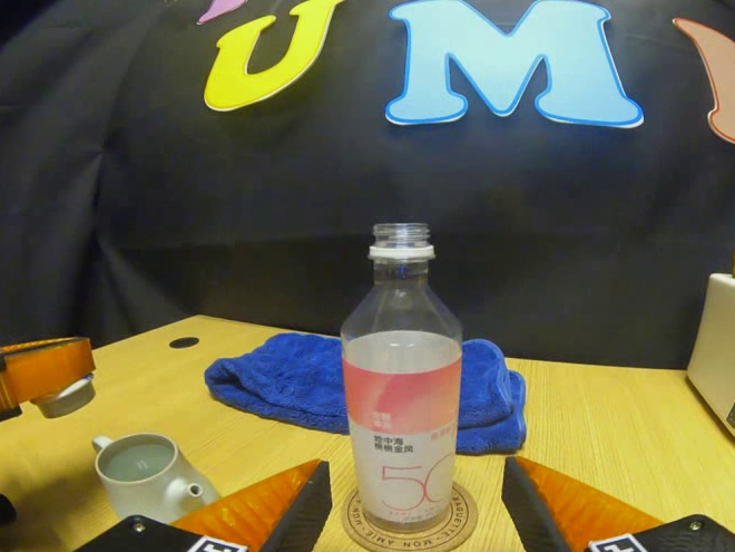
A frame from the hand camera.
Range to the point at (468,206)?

47.4 centimetres

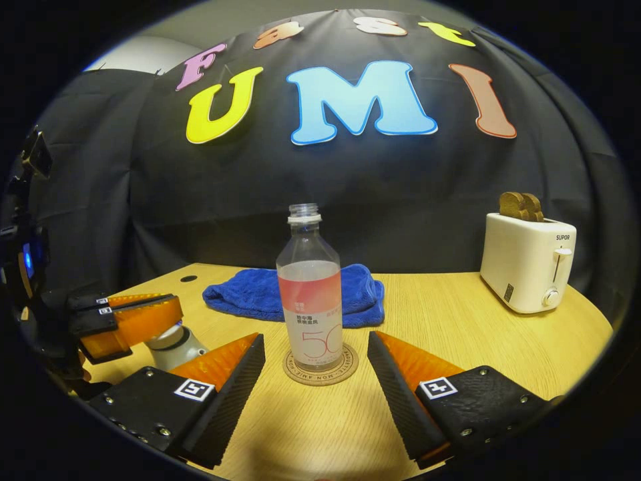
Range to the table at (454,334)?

22.5 centimetres

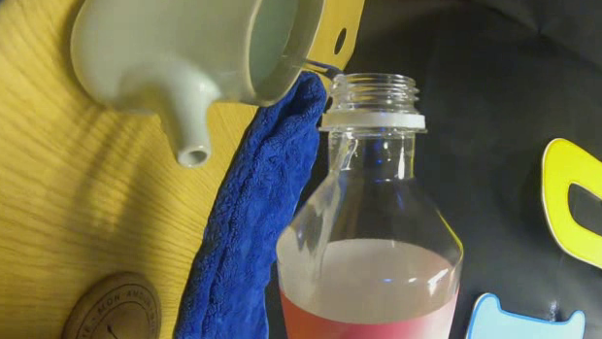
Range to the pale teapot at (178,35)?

6.7 centimetres

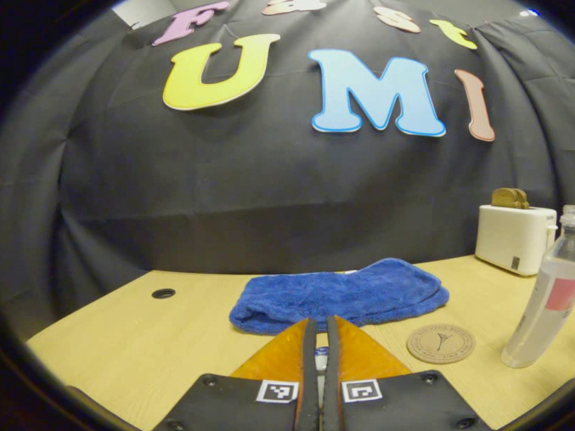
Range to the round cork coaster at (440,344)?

19.5 centimetres

